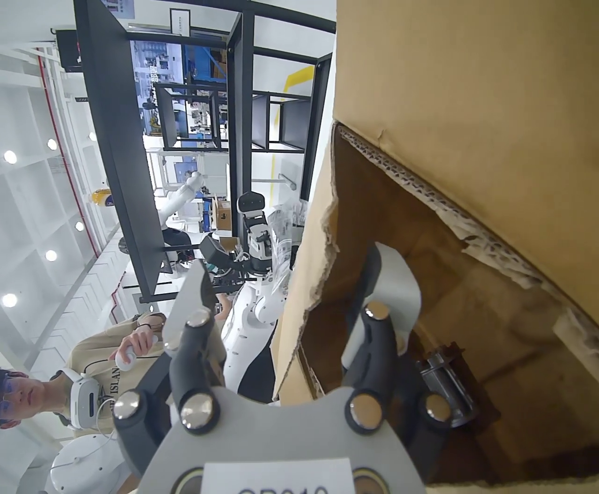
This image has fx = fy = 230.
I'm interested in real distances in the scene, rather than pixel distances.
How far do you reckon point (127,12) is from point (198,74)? I'd say 106.9cm.
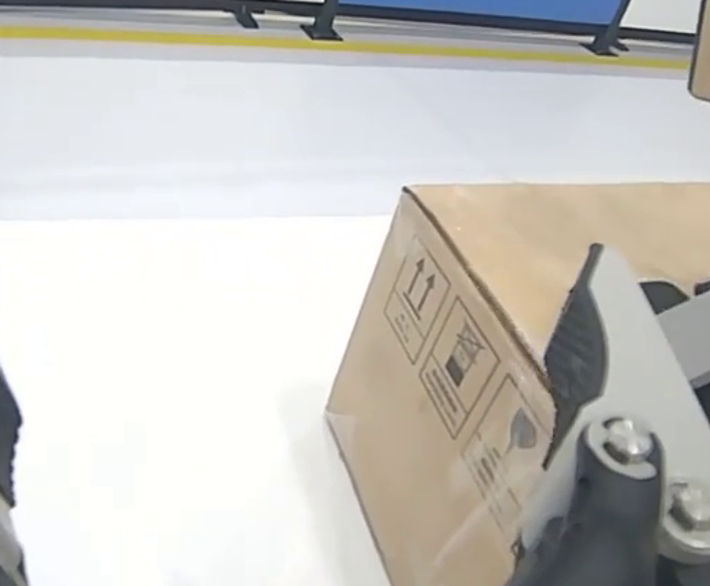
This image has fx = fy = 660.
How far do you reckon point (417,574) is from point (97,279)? I'd say 26.6cm.
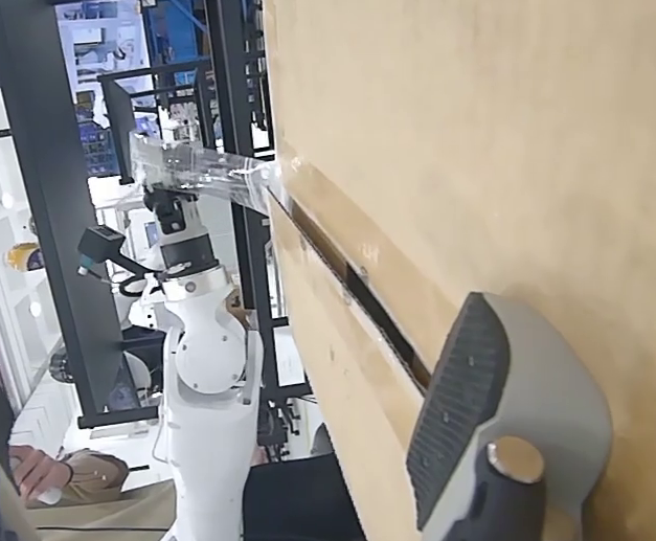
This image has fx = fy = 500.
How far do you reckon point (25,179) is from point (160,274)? I'd say 36.3cm.
